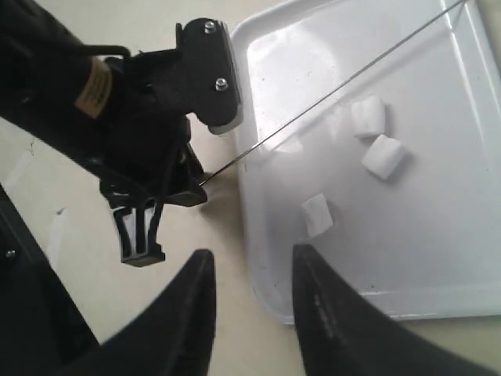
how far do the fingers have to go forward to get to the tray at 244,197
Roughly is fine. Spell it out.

seven inches

